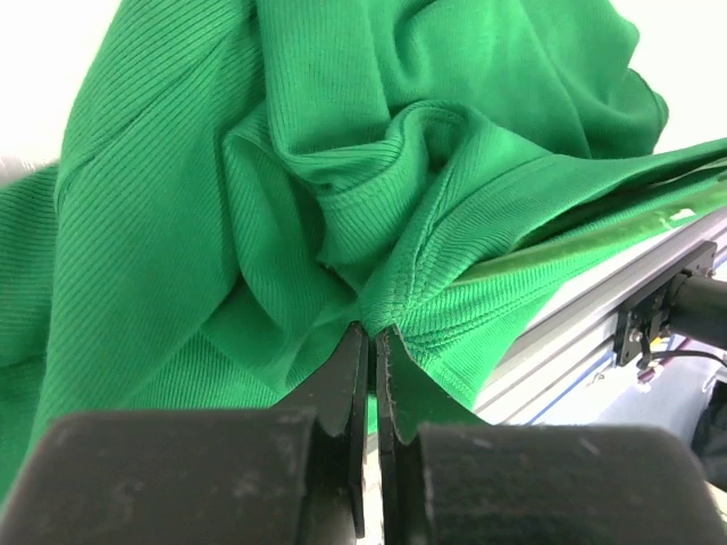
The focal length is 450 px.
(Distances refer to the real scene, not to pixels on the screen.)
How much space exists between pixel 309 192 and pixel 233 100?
1.34 inches

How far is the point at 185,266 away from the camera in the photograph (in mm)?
120

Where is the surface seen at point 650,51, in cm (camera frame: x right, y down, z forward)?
(18.5, -14.6, 28.9)

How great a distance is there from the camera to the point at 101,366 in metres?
0.105

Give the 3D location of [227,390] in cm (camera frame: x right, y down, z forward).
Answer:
(-4.8, 4.0, 15.2)

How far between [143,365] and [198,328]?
1.9 centimetres

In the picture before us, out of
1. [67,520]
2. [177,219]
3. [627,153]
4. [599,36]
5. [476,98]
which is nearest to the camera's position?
[67,520]

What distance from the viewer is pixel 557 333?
33.9 centimetres

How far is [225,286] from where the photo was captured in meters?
0.136

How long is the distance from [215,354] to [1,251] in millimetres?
64

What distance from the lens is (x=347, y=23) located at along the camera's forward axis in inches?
5.05

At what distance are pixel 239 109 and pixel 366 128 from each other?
0.039 m

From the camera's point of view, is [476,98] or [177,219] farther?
[476,98]

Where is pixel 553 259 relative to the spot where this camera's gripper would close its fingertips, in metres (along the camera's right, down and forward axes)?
(0.063, -0.024, 0.004)

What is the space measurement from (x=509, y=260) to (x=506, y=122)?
7.8 centimetres

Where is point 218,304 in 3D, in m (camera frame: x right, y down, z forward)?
(-0.046, 0.010, 0.136)

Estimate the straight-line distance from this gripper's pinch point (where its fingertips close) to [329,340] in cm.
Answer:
1.5

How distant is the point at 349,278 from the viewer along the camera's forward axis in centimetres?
14.7

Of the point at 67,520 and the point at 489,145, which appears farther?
the point at 489,145

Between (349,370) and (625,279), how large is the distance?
1.224 feet

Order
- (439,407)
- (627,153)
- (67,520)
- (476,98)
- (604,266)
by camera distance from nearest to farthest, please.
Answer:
(67,520) → (439,407) → (476,98) → (627,153) → (604,266)

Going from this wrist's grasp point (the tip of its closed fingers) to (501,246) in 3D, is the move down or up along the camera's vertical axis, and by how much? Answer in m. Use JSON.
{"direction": "up", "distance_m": 0.028}

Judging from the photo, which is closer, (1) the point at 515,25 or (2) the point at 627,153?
(1) the point at 515,25

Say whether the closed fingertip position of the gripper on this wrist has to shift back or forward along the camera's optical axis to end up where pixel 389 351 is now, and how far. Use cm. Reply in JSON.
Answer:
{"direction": "back", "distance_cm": 3.8}

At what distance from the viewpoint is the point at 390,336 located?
0.123 meters

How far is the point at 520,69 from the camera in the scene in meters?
0.192

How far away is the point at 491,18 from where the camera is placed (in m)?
0.172
